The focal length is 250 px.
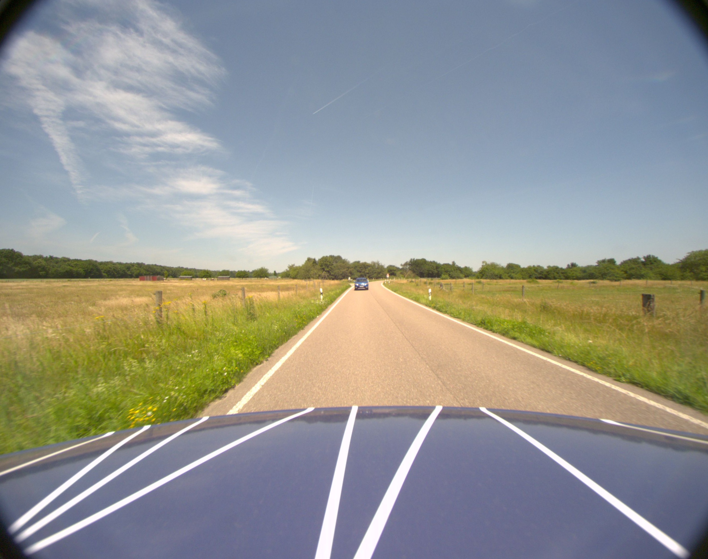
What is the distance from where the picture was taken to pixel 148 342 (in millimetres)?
5036

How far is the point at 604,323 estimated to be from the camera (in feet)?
30.8

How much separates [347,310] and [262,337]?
6995 mm

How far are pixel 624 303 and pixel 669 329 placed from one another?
60.8 ft

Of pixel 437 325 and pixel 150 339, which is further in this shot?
pixel 437 325

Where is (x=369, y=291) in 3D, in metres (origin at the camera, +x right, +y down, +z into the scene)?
(1.62, 1.11, 28.41)

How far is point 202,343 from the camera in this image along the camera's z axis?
20.0ft

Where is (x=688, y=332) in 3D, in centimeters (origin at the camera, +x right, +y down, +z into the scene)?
(980, 148, 731)

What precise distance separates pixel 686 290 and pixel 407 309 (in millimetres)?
48576

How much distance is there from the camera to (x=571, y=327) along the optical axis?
944 centimetres

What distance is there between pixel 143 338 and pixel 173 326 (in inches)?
28.6

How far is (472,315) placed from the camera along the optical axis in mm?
10881

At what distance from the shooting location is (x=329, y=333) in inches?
315

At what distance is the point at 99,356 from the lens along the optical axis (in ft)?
13.5

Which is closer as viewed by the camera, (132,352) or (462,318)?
(132,352)

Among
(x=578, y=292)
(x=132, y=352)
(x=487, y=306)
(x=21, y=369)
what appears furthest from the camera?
(x=578, y=292)

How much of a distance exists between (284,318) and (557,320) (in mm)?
11829

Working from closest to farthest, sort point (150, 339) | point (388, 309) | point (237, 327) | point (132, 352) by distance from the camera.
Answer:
point (132, 352) → point (150, 339) → point (237, 327) → point (388, 309)

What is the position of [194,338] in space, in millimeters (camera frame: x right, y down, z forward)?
(-3940, 1362, 6073)

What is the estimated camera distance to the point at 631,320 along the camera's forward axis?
841 centimetres

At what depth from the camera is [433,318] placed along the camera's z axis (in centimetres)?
1105

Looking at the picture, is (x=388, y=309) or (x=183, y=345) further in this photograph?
(x=388, y=309)

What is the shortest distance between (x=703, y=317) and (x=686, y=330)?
1.80 feet
